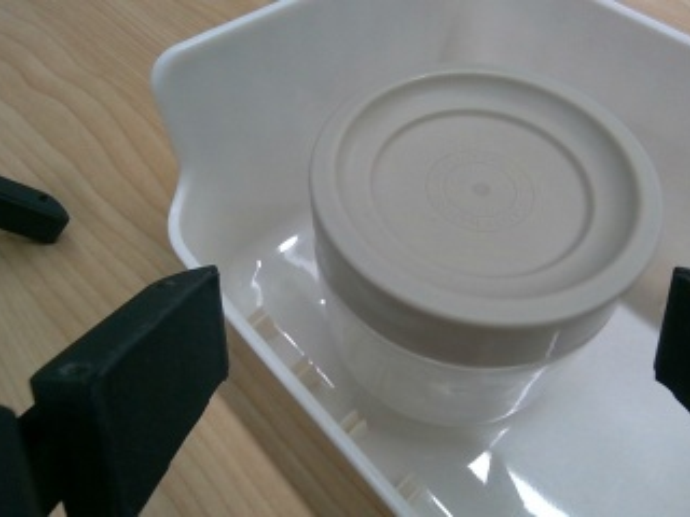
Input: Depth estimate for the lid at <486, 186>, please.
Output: About 11.0 cm
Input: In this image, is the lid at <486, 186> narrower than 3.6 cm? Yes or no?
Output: No
